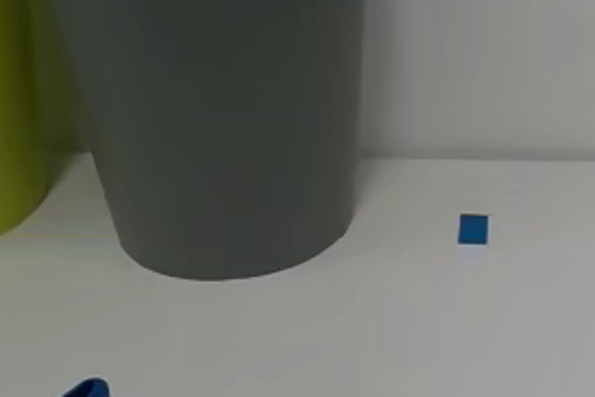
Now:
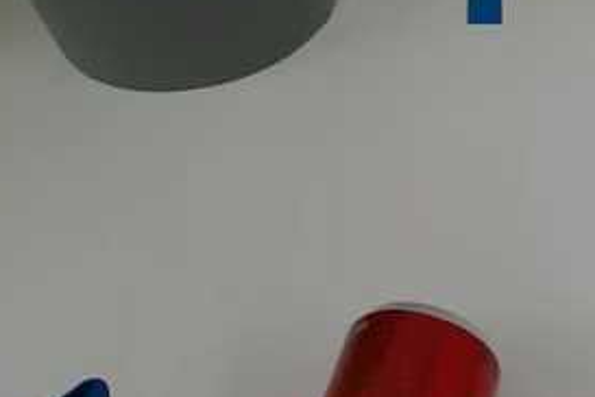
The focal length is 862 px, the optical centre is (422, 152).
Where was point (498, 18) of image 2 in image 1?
[483, 240]
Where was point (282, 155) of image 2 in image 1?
[299, 331]
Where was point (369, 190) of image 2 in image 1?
[370, 360]
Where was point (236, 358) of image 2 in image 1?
out of view
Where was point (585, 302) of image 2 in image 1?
out of view
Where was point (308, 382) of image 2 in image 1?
out of view
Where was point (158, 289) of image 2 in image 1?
out of view
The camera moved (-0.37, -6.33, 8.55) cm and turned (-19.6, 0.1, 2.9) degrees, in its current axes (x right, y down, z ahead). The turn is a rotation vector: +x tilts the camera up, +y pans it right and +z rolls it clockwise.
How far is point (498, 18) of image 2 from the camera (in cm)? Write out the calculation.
In image 1: (483, 240)
Lens distortion: small
With the camera's turn undone = (483, 240) rotated by (19.6, -0.1, -2.9) degrees = (480, -62)
Shift in y = -62 - 18 = -80 px
Pixels from centre = -62 - 152 = -214 px
Depth = (focal length × move down - pixels from centre × move ahead) / shift = (862 × (-6.33) - (-214) × 8.55) / (-80) = (-5456.46 - (-1829.7)) / (-80) = -3626.76 / (-80) = 45.3 cm
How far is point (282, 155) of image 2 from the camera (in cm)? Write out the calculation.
In image 1: (299, 331)
Lens distortion: small
With the camera's turn undone = (299, 331) rotated by (19.6, -0.1, -2.9) degrees = (301, 39)
Shift in y = 39 - 155 = -116 px
Pixels from centre = 39 - 152 = -113 px
Depth = (focal length × move down - pixels from centre × move ahead) / shift = (862 × (-6.33) - (-113) × 8.55) / (-116) = (-5456.46 - (-966.15)) / (-116) = -4490.31 / (-116) = 38.7 cm
